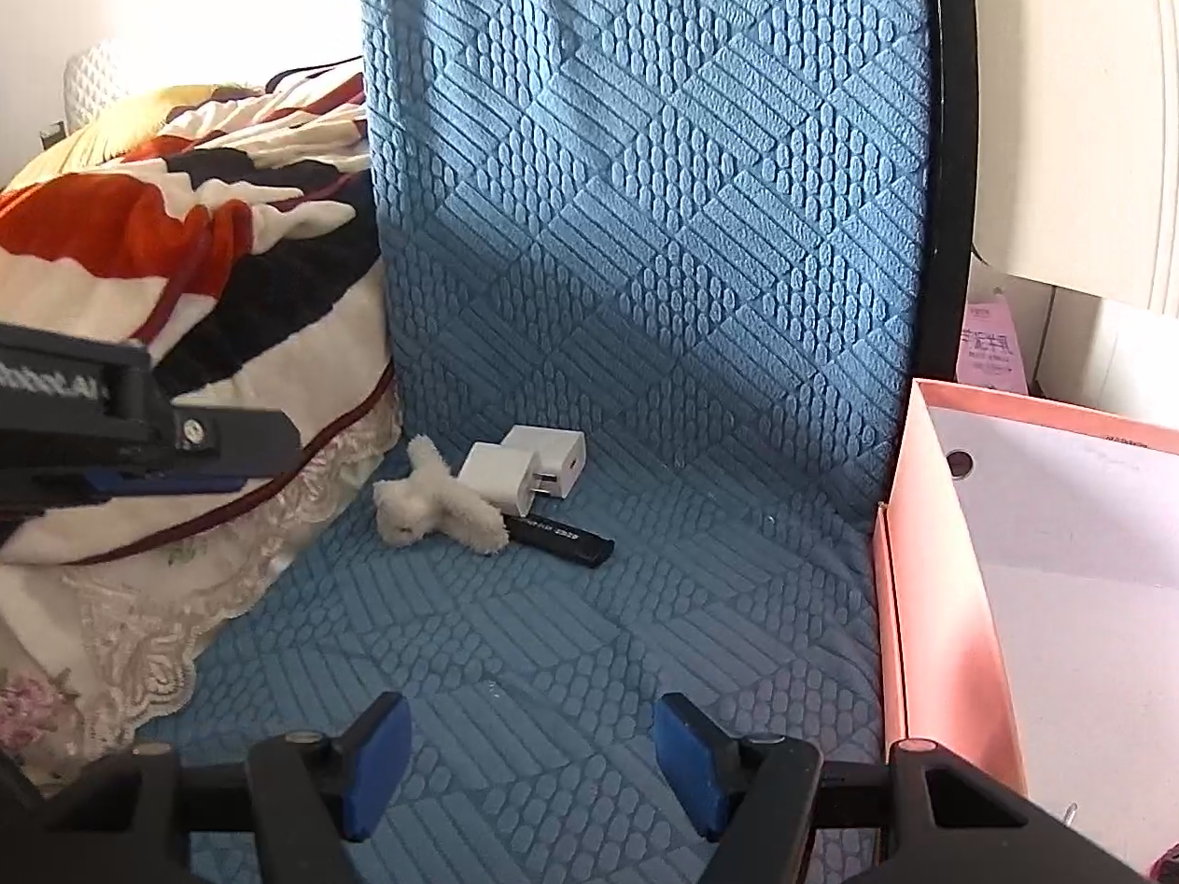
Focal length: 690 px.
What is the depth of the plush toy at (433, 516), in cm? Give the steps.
Real size ≈ 5.5 cm
Edge pixels: (406, 545), (465, 485)
Apparent size = sqrt((465 - 406)^2 + (545 - 485)^2) = 84 px
Distance from the camera = focal length * real size / apparent size = 690 * 5.5 / 84 = 45.2 cm
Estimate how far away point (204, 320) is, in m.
0.371
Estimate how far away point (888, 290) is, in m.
0.336
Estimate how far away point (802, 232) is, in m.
0.347
